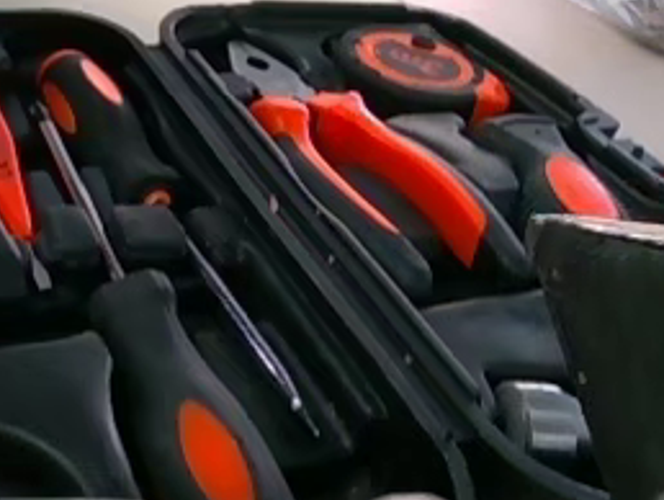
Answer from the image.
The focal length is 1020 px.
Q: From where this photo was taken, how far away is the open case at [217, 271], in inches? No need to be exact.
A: 10 inches
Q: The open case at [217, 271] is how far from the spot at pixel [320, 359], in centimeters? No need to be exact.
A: 4 centimeters
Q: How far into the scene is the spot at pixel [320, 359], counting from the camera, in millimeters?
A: 231 millimeters
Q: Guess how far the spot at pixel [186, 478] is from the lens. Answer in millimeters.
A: 195 millimeters
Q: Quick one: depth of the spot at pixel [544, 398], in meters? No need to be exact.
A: 0.23 meters
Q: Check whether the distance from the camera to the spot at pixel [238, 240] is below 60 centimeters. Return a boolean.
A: true
